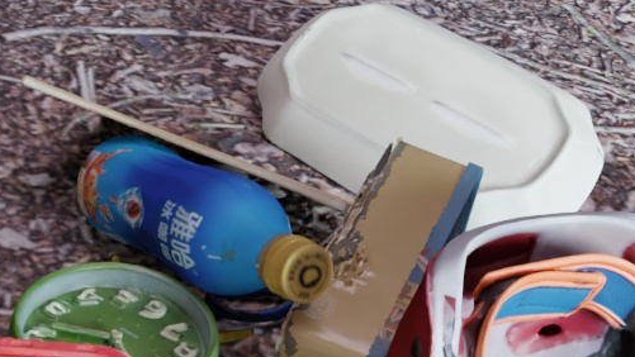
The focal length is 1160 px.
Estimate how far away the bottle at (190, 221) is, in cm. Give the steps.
Edges: (88, 155), (325, 290)
Actual span ≈ 14.9 cm
Span in pixels = √((325 - 88)² + (290 - 155)²) = 273 px
Distance from the camera = focal length × actual span / span in pixels = 1160 × 14.9 / 273 = 63.3 cm
